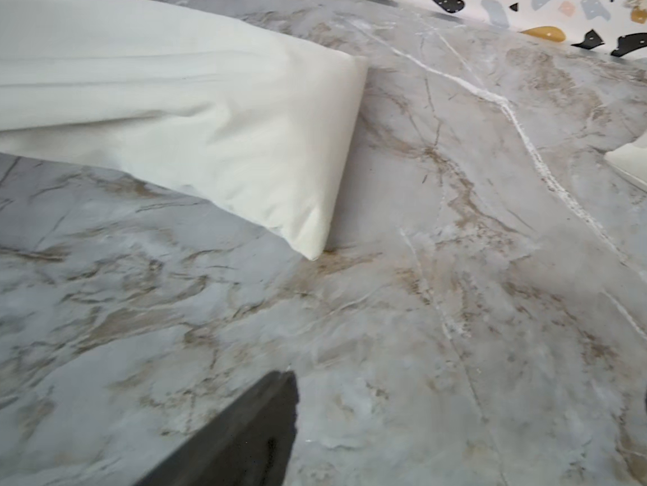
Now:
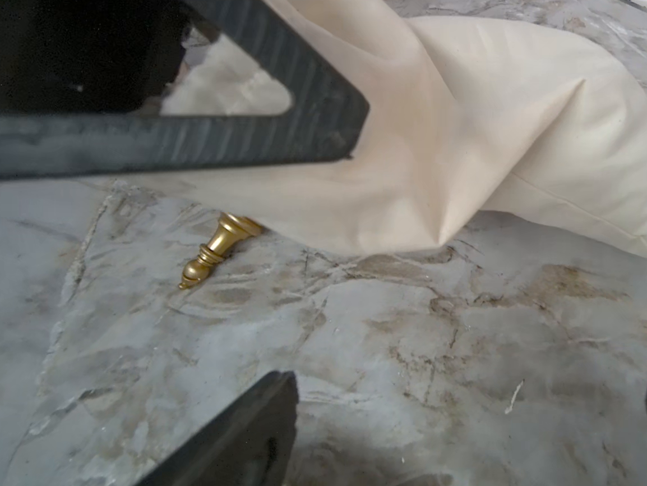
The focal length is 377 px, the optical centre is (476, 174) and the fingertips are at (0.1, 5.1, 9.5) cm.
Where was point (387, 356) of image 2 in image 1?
[139, 408]
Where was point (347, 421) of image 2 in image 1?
out of view
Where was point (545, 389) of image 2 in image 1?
[311, 363]
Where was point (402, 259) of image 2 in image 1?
[146, 308]
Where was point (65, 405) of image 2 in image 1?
out of view
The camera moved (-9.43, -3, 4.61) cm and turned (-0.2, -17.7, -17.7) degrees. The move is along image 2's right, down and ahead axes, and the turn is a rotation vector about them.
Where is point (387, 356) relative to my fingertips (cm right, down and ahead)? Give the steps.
Same point in image 1: (139, 408)
Lens distortion: small
With the camera's turn undone = (139, 408) rotated by (0.2, 17.7, 17.7) degrees = (266, 285)
Parallax in x = 266 − 387 = -121 px
Pixels from centre = 266 − 476 = -210 px
Depth = (focal length × move right − pixels from centre × move ahead) ÷ parallax = (377 × (-9.43) − (-210) × 4.61) ÷ (-121) = (-3555.11 − (-968.1)) ÷ (-121) = -2587.01 ÷ (-121) = 21.4 cm
Right of the camera ≈ -5.1 cm
Down from the camera ≈ 9.7 cm
From the fingertips = (right, down, depth) − fingertips = (-5.1, 9.7, 21.4) − (0.1, 5.1, 9.5) = (-5.2, 4.6, 11.9) cm
Between the fingers? no
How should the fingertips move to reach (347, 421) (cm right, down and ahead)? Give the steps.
Same point in image 1: out of view, so can't triangulate
Estimated depth ≈ 20.2 cm
Right of the camera ≈ -6.9 cm
Down from the camera ≈ 12.3 cm
From the fingertips = (right, down, depth) − fingertips = (-6.9, 12.3, 20.2) − (0.1, 5.1, 9.5) = (-7.0, 7.2, 10.7) cm
Between the fingers? no
